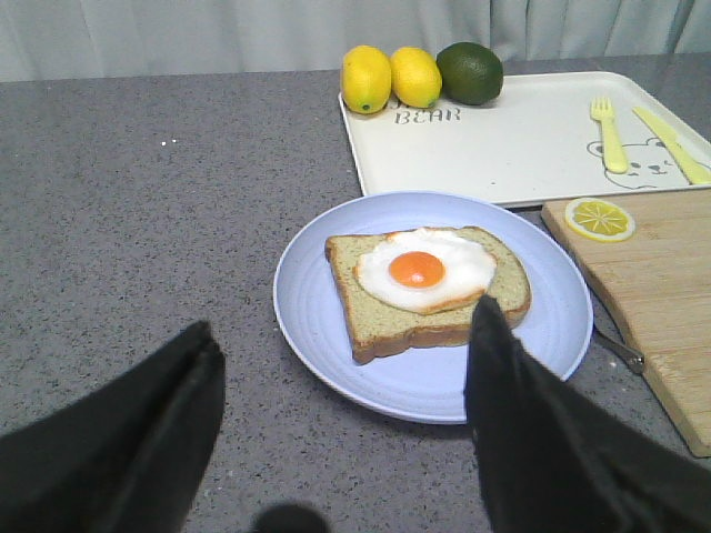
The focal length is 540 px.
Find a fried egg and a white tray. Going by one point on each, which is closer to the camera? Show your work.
Fried egg: at (426, 271), depth ~ 40.0 cm
White tray: at (524, 149), depth ~ 59.1 cm
Compare the depths: 40.0 < 59.1
Closer to the camera: fried egg
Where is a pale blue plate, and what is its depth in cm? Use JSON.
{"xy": [416, 385], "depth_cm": 36.3}
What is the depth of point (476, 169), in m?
0.559
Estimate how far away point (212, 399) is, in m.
0.104
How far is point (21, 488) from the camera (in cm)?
6.1
